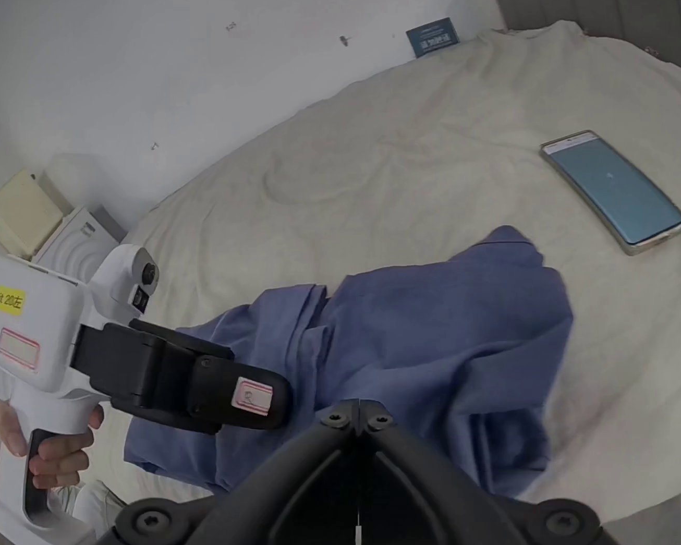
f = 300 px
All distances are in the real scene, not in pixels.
The distance from pixel x=578, y=422 to pixel x=321, y=169 is 46.2 cm.
The distance from pixel x=362, y=149 to pixel x=257, y=138 is 77.2 cm.
The distance from pixel x=565, y=211 to pixel x=99, y=235 is 192.9 cm.
From the lens, pixel x=362, y=149 is about 44.1 cm away.
The camera sees pixel x=565, y=211 at a depth of 20.2 cm.
